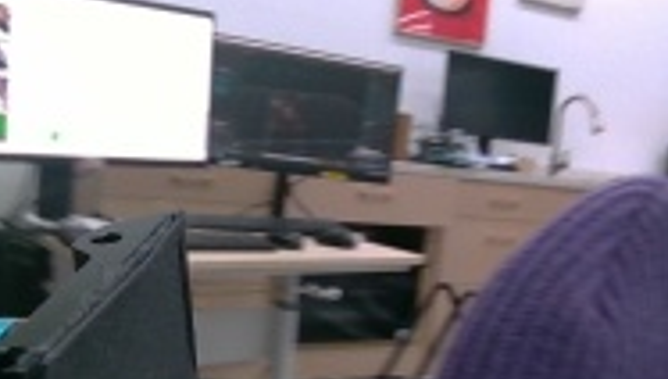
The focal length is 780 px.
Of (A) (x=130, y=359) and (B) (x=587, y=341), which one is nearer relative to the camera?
(A) (x=130, y=359)

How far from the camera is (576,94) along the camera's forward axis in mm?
3890

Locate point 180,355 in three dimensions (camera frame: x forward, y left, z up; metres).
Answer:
(0.100, 0.019, -0.021)

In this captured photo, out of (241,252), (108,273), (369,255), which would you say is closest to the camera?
(108,273)

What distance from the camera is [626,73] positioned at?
157.89 inches

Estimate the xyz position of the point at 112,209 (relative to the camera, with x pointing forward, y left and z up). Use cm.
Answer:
(254.6, 70.4, -6.5)

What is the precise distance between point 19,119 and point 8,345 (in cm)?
167.9

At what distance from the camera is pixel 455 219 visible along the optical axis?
3046 mm

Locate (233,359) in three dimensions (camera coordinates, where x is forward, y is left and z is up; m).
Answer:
(2.109, 0.267, -0.461)

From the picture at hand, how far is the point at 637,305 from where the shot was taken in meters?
0.227

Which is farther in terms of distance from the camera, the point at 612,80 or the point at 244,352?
the point at 612,80

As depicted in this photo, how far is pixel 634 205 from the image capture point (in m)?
0.242

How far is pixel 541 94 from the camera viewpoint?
143.30 inches

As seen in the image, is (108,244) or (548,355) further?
(548,355)

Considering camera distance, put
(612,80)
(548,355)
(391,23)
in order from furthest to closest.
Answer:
(612,80) > (391,23) > (548,355)

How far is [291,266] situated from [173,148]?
1.393ft

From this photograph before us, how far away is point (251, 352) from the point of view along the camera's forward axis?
213.3 cm

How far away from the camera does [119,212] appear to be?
2.560 metres

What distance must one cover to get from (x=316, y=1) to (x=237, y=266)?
6.630ft

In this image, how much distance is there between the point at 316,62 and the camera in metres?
2.037

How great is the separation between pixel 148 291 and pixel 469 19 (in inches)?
144.14

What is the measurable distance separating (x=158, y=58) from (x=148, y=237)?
1741 millimetres

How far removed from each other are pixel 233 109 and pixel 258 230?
0.321 meters
